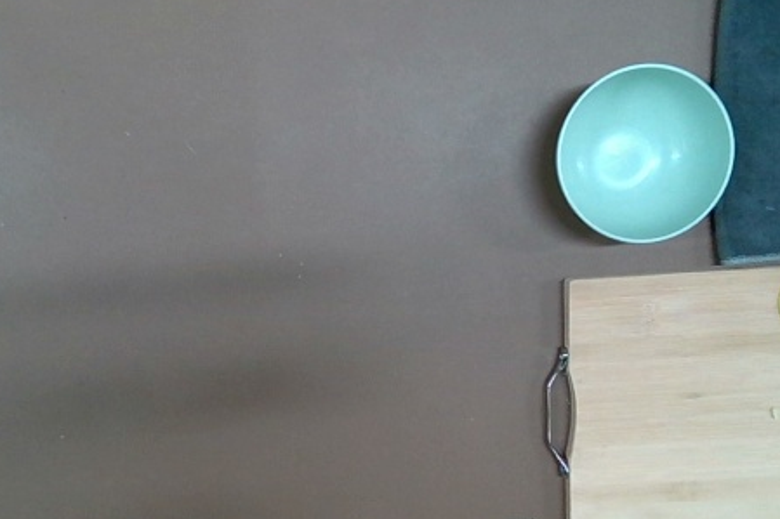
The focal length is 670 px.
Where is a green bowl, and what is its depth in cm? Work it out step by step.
Pixel: (645, 139)
Edges: (645, 65), (645, 242)
Size in the image = 242 - 65 = 177 px
True size ~ 13.4 cm
Depth = focal length * true size / size in the image = 670 * 13.4 / 177 = 50.7 cm
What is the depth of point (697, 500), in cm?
58.2
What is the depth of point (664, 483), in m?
0.581
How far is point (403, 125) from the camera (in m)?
0.557
